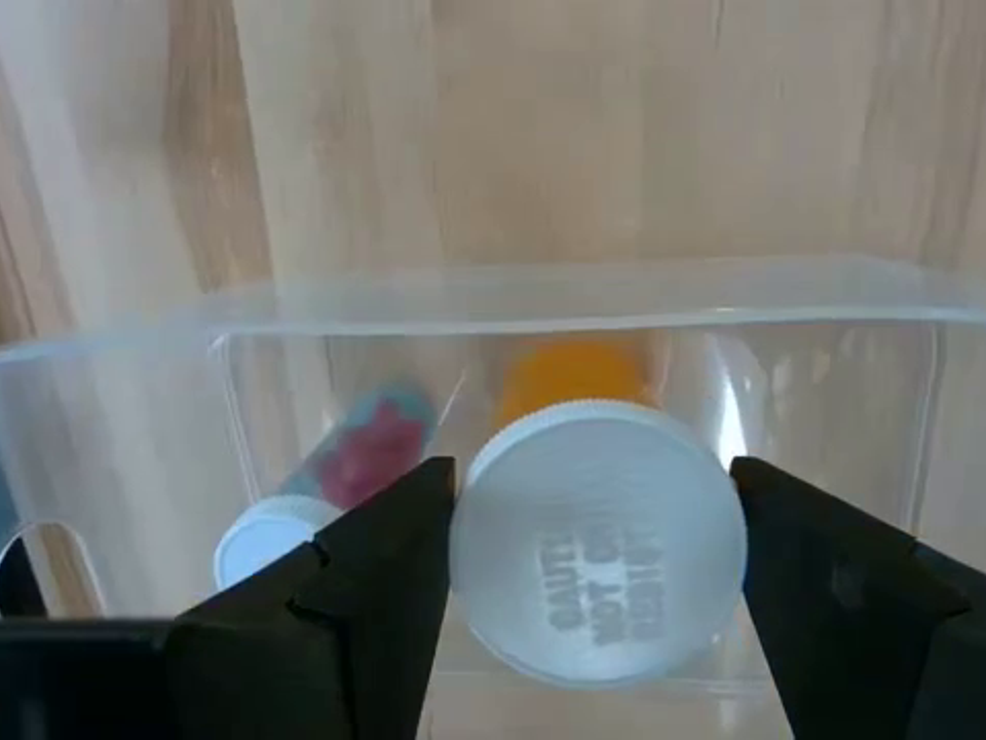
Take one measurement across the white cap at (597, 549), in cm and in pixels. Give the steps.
Real size ~ 4.4 cm
Edge pixels: (597, 401), (597, 687)
Apparent size = 687 - 401 = 286 px
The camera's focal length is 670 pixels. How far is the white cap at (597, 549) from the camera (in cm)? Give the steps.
Distance = focal length * real size / apparent size = 670 * 4.4 / 286 = 10.3 cm
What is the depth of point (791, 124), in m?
0.139
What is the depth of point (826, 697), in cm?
7.8
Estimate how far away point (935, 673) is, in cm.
6.0
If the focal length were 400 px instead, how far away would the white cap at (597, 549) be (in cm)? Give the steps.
Distance = focal length * real size / apparent size = 400 * 4.4 / 286 = 6.2 cm
